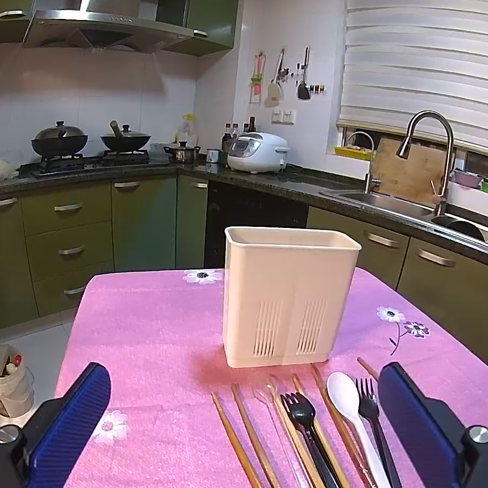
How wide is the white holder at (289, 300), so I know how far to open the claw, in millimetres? 141mm
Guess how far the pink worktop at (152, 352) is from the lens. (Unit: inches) 15.5in
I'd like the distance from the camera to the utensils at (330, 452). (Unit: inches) 10.5in
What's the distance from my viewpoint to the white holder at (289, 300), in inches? 13.7in
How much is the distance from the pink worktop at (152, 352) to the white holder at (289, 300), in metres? 0.185m
